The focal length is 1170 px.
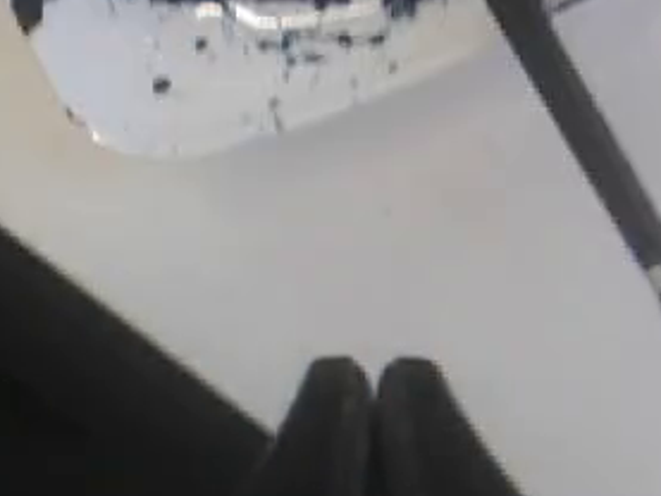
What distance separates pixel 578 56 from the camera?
0.285m

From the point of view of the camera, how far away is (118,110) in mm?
295

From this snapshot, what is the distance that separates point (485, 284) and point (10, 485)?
135 millimetres

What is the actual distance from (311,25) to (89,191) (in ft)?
0.260

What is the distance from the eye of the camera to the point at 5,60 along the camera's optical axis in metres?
0.324

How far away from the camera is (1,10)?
324mm

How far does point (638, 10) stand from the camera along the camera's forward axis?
0.281m

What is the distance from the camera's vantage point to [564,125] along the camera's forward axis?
11.22 inches

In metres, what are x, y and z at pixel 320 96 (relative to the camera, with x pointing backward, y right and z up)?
(-0.288, -0.002, 0.037)

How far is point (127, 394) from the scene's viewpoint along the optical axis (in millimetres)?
316

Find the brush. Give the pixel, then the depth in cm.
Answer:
[592, 153], 28.3 cm

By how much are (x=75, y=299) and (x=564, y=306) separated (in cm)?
12.9

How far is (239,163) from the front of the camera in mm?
307

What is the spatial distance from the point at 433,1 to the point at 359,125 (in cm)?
3.8

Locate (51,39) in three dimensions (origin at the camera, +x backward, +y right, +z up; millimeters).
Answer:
(-297, -71, 53)
